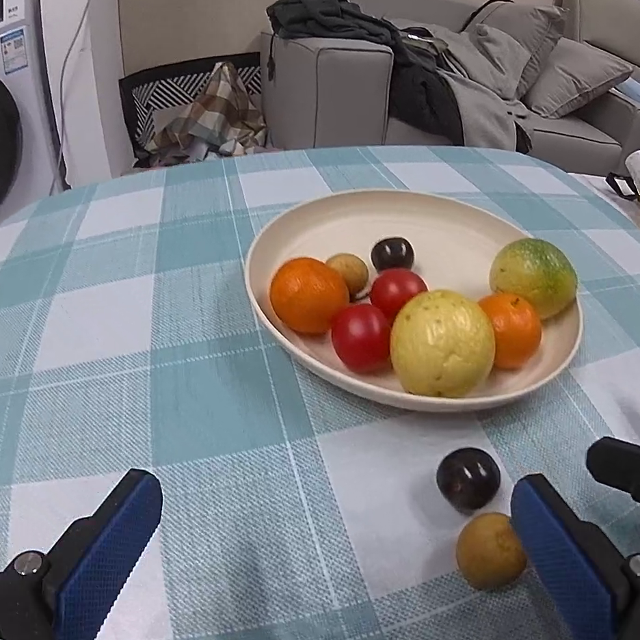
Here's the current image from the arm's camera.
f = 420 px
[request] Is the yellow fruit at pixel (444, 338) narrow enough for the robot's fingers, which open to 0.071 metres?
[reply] yes
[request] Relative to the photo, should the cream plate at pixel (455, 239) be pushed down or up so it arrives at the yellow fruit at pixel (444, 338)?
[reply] down
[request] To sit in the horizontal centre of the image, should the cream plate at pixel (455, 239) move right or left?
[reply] left
